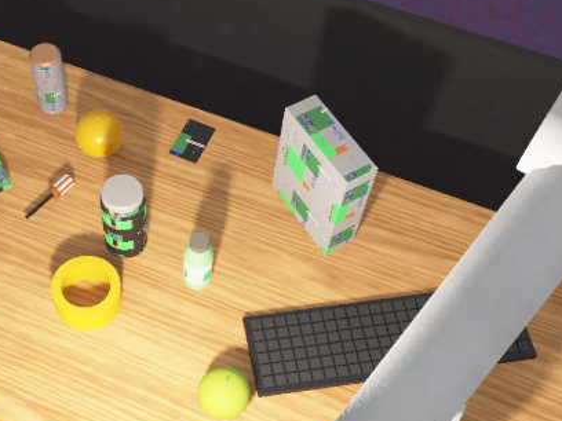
Operator: The card at (x=192, y=141) or the box at (x=321, y=174), which one's closer?
Robot: The box
Operator: What distance separates pixel (x=327, y=204) from the camera (m)?
Robot: ~1.35 m
Operator: Estimate the camera's range to the can at (x=48, y=79). Report lengths in m.
Robot: ~1.46 m
